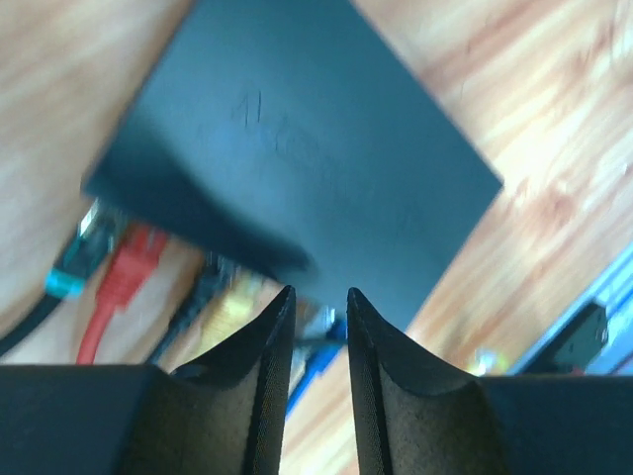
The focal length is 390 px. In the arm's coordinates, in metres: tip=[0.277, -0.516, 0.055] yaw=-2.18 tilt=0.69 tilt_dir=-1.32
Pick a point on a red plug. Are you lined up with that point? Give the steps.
Red plug: pixel (135, 261)
Going straight down, the gripper lands at: (306, 280)
Error right in the picture ≈ -0.061 m
Error up in the picture ≈ 0.018 m
Picture right, in the arm's axes = (cos(yaw), sin(yaw)) = (cos(-2.18), sin(-2.18)) = (-0.572, -0.820)
Picture up, in the arm's axes = (-sin(yaw), cos(yaw)) = (0.820, -0.572)
Move = error right · picture right + error up · picture up = -0.061 · (-0.572, -0.820) + 0.018 · (0.820, -0.572) = (0.050, 0.040) m
New position = tip + move = (0.277, -0.516) + (0.050, 0.040) = (0.327, -0.476) m
Distance to move = √(0.050² + 0.040²) = 0.064 m
Lined up (within 0.02 m)? 0.064 ≥ 0.02, so no
